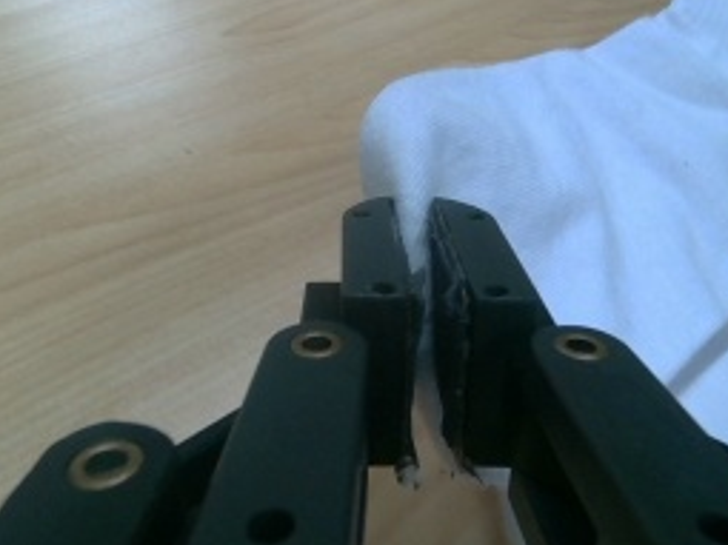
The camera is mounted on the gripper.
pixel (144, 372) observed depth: 160 millimetres
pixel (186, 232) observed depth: 183 millimetres
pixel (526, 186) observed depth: 143 millimetres
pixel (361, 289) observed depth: 85 millimetres
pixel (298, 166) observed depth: 201 millimetres
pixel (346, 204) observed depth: 196 millimetres
